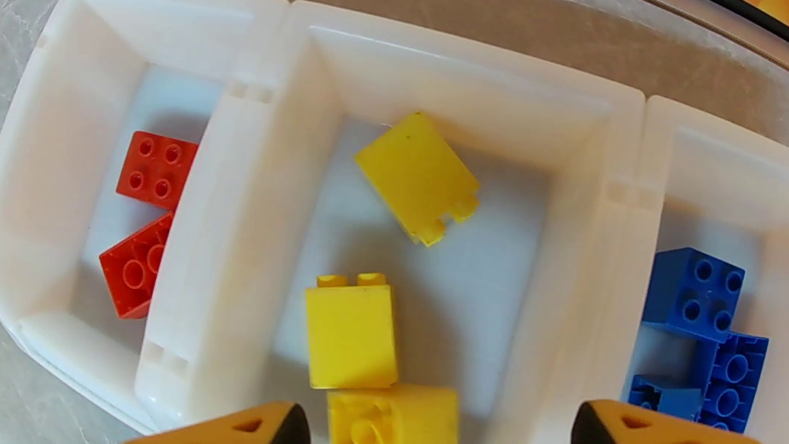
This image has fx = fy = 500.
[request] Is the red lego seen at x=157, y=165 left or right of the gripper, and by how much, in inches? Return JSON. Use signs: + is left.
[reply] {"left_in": 5.0}
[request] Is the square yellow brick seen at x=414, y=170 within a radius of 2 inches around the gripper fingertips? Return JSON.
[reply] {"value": false}
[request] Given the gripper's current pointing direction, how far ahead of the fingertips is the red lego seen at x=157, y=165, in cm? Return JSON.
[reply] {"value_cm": 12.4}
